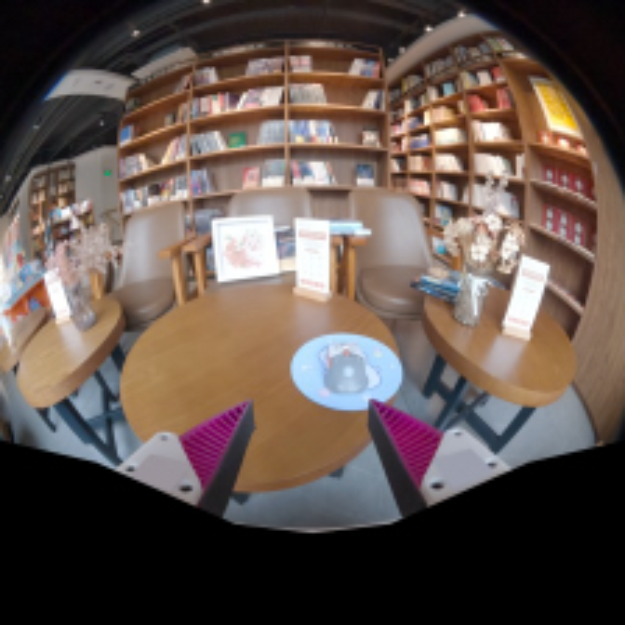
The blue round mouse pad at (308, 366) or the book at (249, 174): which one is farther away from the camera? The book
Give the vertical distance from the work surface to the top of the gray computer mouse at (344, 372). 44 mm
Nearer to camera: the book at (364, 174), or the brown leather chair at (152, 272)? The brown leather chair
